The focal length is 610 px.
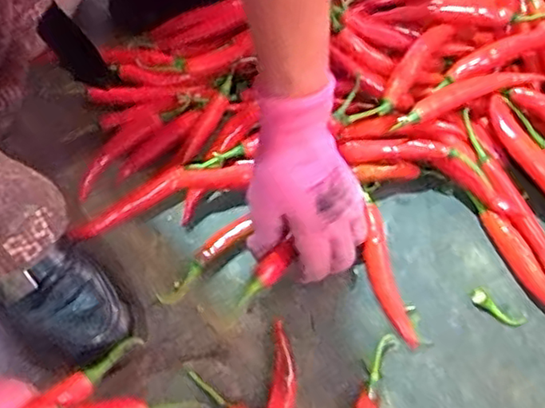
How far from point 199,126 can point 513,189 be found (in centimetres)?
28.2

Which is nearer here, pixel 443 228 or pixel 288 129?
pixel 288 129

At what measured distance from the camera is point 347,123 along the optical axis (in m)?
0.543

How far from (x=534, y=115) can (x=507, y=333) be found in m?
0.191

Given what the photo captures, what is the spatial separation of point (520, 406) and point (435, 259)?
13.6 cm

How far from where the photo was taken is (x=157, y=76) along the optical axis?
0.585 metres

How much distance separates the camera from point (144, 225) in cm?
54.7

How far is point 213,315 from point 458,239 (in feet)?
0.741

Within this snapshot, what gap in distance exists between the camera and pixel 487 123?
54.6 cm

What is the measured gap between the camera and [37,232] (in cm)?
23.9

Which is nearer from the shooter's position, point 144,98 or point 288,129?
point 288,129

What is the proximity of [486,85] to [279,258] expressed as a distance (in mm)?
246

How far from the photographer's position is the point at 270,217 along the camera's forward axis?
475 millimetres

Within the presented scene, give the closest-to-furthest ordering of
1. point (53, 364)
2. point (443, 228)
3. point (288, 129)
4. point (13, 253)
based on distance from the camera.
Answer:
point (13, 253) < point (288, 129) < point (53, 364) < point (443, 228)

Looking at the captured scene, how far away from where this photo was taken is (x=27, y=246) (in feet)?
0.774

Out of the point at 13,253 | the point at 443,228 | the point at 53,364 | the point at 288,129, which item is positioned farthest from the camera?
the point at 443,228

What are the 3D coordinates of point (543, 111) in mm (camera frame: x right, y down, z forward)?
(237, -81, 534)

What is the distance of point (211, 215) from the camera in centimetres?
54.8

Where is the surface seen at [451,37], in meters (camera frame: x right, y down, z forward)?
(0.163, -0.152, 0.556)

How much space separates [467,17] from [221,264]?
30.8cm

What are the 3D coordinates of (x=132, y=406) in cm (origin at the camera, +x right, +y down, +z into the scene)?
(-9.6, 14.0, 41.9)

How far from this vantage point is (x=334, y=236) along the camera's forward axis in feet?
1.575

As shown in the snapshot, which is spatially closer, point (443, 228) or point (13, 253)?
point (13, 253)
